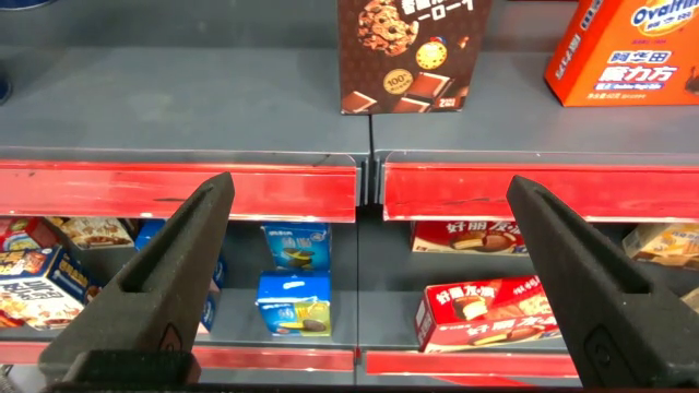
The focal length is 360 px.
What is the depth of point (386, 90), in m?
0.247
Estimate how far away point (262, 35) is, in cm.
34.5
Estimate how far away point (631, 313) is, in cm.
7.3
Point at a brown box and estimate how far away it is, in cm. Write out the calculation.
Location: (409, 38)
Edges: (341, 57), (476, 57)
Apparent size = 476 - 341 = 135 px
Real size: about 8.6 cm
Depth = focal length * real size / apparent size = 360 * 8.6 / 135 = 22.9 cm
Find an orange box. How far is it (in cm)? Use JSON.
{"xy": [625, 61], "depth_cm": 23.7}
